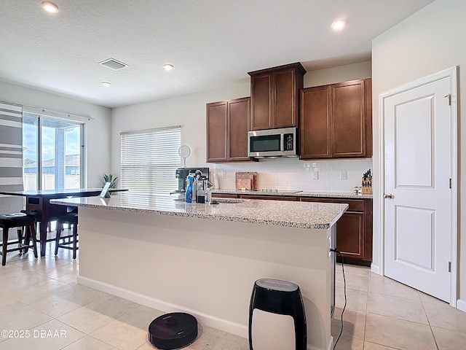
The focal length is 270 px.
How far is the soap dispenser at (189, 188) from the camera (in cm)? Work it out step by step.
Edge pixels: (190, 174), (188, 202)
Real size ≈ 27.2 cm
Size in the image = √((190 - 188)² + (202 - 174)²) = 28 px
Depth = focal length × real size / size in the image = 270 × 27.2 / 28 = 262.3 cm
